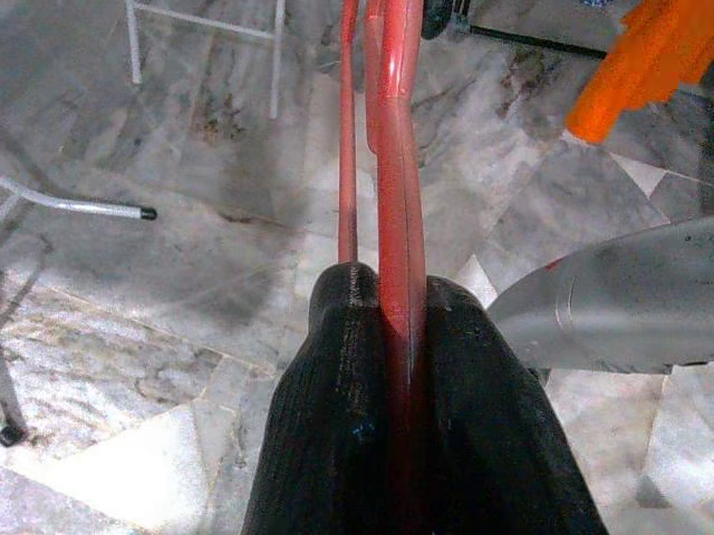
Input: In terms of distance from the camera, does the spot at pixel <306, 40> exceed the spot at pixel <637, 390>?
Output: yep
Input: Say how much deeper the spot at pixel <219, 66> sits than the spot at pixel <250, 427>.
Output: 0.425 metres more distance.
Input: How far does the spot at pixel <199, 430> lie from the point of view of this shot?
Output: The depth is 0.789 metres.
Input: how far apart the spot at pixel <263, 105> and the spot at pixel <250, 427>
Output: Best guess: 0.780 metres.
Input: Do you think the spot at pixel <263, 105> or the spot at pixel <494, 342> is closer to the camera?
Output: The spot at pixel <494, 342> sits closer.
